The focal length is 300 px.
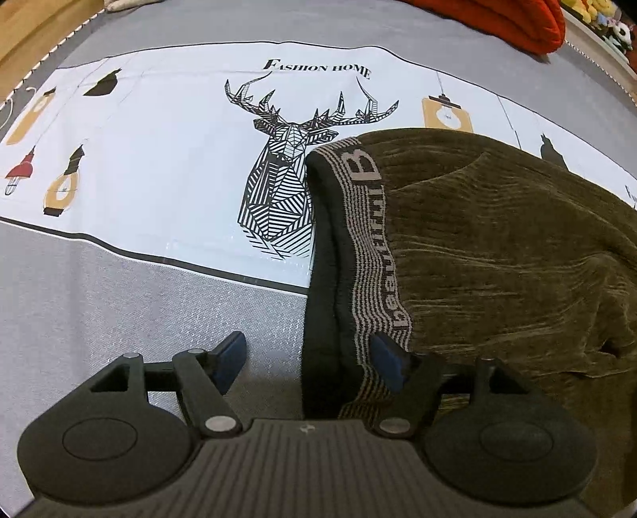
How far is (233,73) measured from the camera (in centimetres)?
29.3

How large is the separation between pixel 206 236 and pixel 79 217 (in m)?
0.141

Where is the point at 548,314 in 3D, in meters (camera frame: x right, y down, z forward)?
(0.191, 0.036, 0.176)

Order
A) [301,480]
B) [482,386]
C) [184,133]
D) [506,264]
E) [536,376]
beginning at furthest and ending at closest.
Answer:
1. [184,133]
2. [506,264]
3. [536,376]
4. [482,386]
5. [301,480]

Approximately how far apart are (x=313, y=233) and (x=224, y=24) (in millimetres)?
428

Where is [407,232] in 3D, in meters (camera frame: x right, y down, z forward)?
(0.070, -0.025, 0.198)

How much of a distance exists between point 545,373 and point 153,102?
454mm

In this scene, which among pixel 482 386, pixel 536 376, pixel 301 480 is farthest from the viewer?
pixel 536 376

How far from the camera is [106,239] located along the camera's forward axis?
21.2 centimetres

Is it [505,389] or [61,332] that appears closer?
[505,389]

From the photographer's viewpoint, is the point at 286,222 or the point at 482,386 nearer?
the point at 482,386

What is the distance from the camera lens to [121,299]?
0.636 ft

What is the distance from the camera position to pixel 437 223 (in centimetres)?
20.1

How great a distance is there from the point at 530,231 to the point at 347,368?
197mm

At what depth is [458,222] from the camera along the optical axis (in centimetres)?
20.2

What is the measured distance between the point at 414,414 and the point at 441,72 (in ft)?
1.383

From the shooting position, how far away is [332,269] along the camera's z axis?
0.618 ft

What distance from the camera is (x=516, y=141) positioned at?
0.272 m

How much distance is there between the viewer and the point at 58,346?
0.585 ft

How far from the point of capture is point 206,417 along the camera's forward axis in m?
0.064

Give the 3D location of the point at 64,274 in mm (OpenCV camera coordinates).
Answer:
(-209, 5, 200)

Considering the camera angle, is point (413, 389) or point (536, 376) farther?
point (536, 376)

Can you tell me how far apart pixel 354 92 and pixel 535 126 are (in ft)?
0.888
